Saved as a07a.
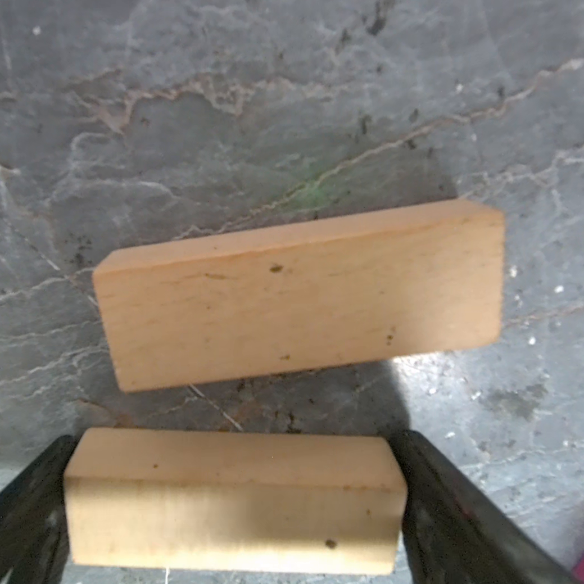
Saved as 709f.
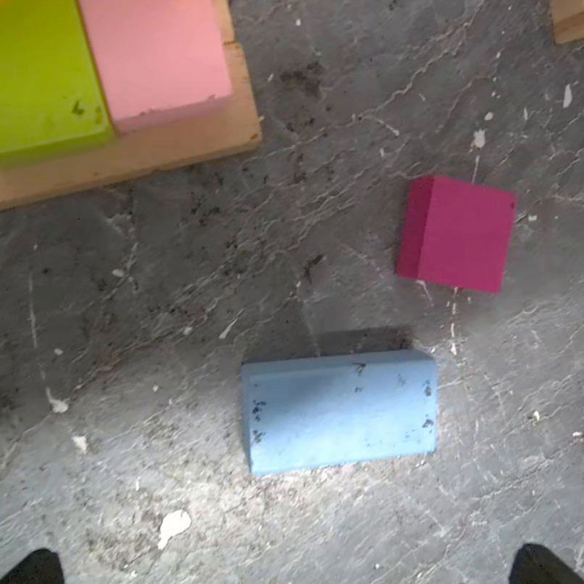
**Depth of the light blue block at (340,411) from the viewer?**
About 15 cm.

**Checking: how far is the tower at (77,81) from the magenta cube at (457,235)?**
About 11 cm.

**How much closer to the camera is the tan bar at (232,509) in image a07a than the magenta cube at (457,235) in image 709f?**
7 cm.

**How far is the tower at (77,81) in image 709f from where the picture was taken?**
About 11 cm.

